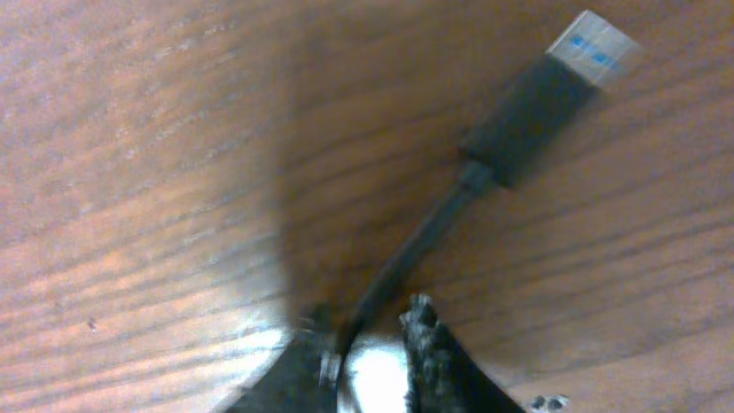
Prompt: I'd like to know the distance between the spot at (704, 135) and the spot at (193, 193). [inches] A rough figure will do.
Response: Approximately 5 in.

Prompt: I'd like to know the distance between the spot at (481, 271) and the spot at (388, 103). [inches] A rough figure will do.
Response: Approximately 2 in.

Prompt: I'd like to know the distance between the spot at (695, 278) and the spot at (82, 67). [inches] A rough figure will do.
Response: Approximately 6 in.

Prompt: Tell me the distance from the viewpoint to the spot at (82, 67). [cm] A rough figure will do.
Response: Approximately 10 cm.

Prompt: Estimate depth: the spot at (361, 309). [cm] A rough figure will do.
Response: Approximately 10 cm.

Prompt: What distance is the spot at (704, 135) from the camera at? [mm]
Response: Approximately 84 mm.

